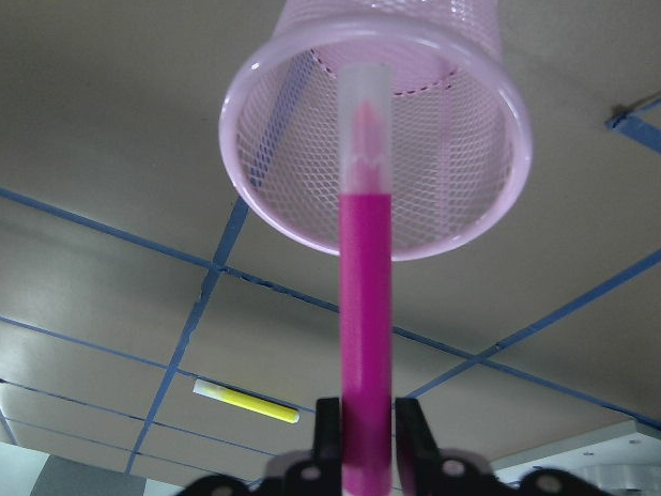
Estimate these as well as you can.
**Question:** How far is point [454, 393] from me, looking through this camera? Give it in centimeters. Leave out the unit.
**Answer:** 50.3

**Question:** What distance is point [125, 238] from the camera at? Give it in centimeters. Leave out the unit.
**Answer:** 37.0

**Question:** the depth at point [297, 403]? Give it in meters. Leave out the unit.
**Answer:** 0.592

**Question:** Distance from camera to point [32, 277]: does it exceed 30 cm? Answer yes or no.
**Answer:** yes

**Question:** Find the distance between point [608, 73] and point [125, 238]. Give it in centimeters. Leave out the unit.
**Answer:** 32.1

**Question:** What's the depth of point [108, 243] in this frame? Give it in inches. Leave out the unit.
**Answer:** 14.9

